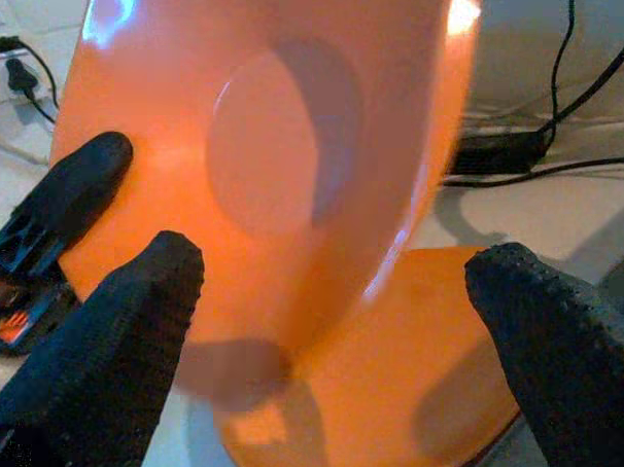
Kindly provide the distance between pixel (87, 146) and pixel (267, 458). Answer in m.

0.192 m or so.

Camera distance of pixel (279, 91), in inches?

Looks like 7.5 in.

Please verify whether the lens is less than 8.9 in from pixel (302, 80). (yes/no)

Yes.

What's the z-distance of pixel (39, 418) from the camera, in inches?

Pixel (39, 418) sits about 2.0 in away.

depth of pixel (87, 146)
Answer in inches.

It's roughly 8.1 in from the lens.

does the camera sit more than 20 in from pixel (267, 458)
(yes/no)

No.

